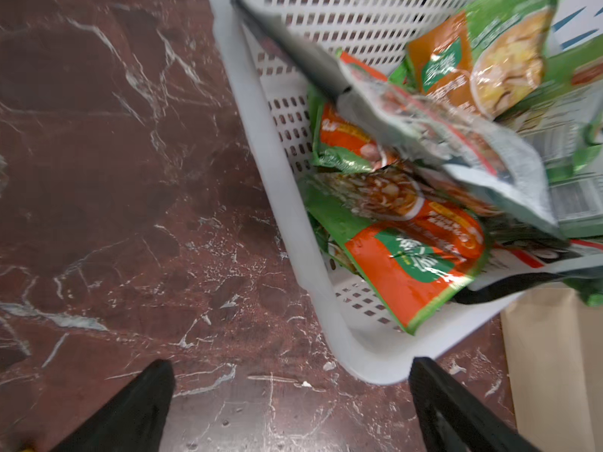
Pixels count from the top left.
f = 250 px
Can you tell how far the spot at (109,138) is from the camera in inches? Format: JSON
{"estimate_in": 7.7}
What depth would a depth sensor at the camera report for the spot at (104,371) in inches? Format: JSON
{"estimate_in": 6.7}
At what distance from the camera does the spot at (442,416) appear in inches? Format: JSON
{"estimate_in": 3.1}
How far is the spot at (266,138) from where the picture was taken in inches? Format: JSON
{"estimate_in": 5.2}
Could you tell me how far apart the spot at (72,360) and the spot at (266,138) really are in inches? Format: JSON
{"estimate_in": 7.5}
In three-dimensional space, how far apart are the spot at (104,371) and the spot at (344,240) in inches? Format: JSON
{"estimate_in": 7.3}
